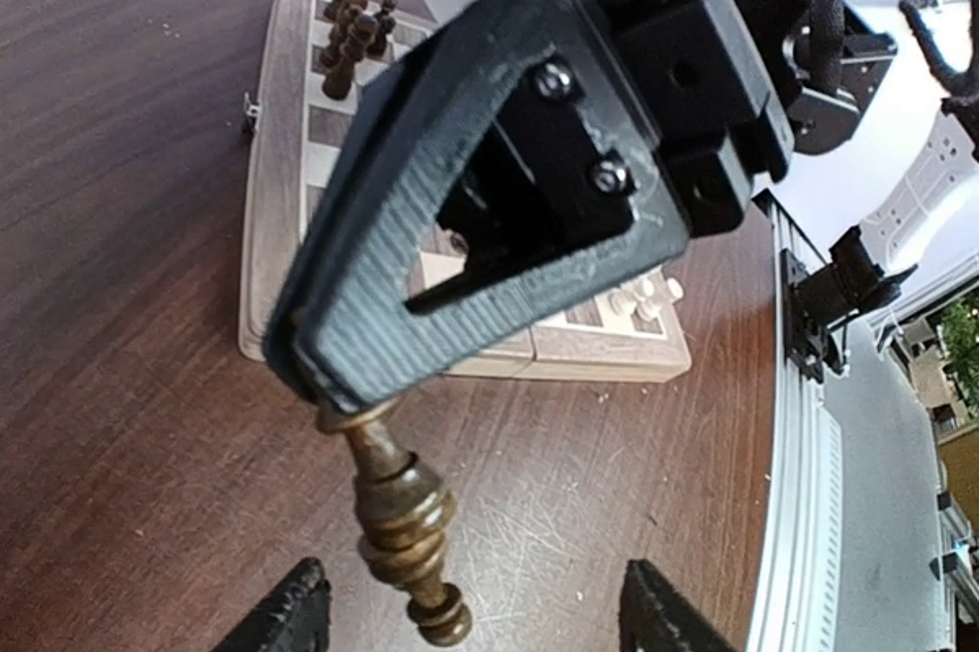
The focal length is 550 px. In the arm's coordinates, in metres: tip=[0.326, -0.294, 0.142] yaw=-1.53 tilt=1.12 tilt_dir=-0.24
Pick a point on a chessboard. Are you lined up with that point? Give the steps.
Chessboard: pixel (625, 335)
Going straight down, the gripper lands at: (457, 591)
Gap right in the picture ~ 0.165 m
Gap up in the picture ~ 0.164 m
Picture right, in the arm's axes = (cos(yaw), sin(yaw)) = (cos(-1.53), sin(-1.53)) = (0.041, -0.999)
Picture up, in the arm's axes = (-sin(yaw), cos(yaw)) = (0.999, 0.041)
Move = gap right * picture right + gap up * picture up = 0.165 * (0.041, -0.999) + 0.164 * (0.999, 0.041) = (0.171, -0.158) m
Goal = tip + move = (0.326, -0.294) + (0.171, -0.158) = (0.497, -0.452) m
Distance to move = sqrt(0.171**2 + (-0.158)**2) = 0.233 m
Lined up (within 0.02 m)? 0.233 >= 0.02, so no
